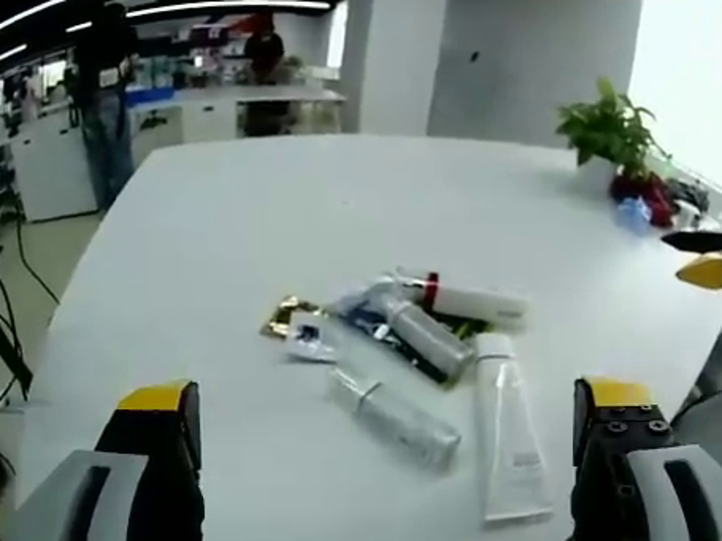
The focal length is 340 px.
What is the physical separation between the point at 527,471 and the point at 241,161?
85.1cm

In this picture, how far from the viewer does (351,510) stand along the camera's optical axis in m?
0.198

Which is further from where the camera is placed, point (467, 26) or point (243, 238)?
point (467, 26)

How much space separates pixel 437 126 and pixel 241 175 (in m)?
3.220

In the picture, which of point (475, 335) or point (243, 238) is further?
point (243, 238)

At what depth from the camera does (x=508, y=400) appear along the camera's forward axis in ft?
0.855

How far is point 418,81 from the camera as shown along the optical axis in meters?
2.553

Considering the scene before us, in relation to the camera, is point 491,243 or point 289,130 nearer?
point 491,243

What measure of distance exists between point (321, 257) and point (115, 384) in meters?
0.312

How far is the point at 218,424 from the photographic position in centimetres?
24.4

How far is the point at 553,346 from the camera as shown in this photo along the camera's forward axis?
34.3 cm

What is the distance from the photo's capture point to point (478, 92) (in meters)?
2.773

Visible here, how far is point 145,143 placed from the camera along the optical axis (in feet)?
9.984

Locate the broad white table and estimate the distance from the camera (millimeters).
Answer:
[313,216], 562 millimeters

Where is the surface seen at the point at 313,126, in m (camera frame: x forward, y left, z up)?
(2.972, 0.466, 1.365)

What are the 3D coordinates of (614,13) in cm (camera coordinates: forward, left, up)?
(133.4, -183.1, 181.4)

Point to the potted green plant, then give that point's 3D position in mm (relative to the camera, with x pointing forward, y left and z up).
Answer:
(611, 130), at (754, -772, 414)

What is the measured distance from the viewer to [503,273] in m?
0.465

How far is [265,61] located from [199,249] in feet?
11.121
